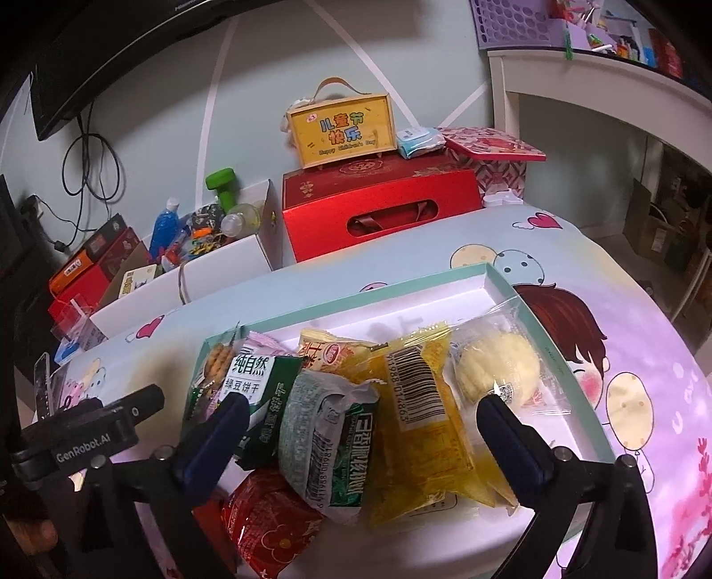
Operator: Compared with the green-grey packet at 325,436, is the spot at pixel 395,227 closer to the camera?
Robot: no
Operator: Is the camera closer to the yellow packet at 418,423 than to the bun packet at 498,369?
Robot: yes
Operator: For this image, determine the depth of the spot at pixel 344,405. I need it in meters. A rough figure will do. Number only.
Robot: 0.11
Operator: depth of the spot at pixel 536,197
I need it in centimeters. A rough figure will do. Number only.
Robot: 74
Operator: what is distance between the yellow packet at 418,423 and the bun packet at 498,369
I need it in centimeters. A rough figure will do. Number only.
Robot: 7
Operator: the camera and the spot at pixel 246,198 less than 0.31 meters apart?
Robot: no
